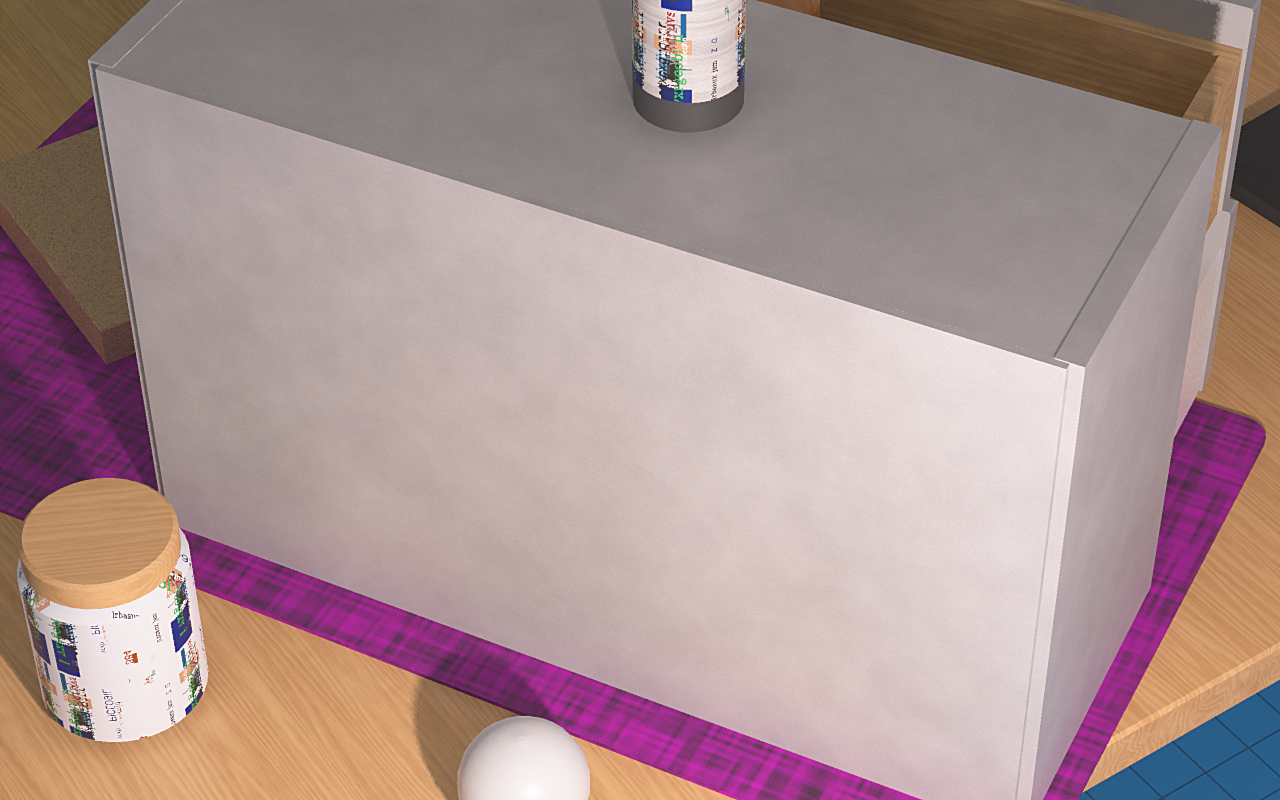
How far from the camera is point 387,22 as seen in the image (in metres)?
1.265

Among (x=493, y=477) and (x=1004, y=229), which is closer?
(x=1004, y=229)

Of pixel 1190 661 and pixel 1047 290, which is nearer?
pixel 1047 290

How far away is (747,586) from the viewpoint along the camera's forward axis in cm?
126.0

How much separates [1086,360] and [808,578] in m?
0.188

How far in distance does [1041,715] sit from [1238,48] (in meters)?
0.309

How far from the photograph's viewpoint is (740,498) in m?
1.227

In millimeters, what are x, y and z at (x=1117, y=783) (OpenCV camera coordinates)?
(340, 273, 2124)

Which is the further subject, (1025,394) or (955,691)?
(955,691)

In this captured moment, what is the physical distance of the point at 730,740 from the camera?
1322 millimetres

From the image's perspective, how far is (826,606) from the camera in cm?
124.5

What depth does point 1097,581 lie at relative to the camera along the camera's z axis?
125.7 centimetres

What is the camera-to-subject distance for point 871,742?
1287 millimetres

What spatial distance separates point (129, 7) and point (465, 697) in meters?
0.581

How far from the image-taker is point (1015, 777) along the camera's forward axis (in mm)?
1258

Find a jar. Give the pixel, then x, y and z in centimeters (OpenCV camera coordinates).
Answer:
(111,610), at (-22.5, 9.0, 126.9)

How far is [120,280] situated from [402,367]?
0.300 m

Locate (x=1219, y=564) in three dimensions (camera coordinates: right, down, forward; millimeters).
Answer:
(272, 77, 1402)
